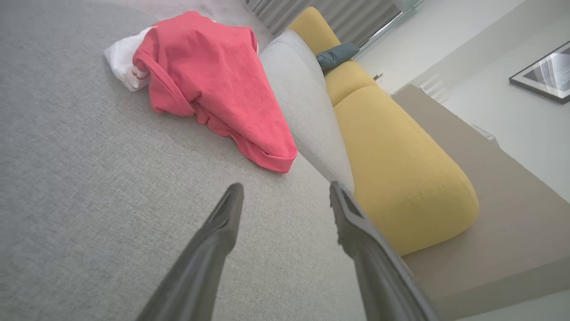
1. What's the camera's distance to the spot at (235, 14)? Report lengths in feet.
7
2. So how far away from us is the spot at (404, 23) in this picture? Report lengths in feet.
9
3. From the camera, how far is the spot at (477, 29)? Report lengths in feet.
5
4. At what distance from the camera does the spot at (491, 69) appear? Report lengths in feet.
5
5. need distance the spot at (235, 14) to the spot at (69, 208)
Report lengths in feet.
9
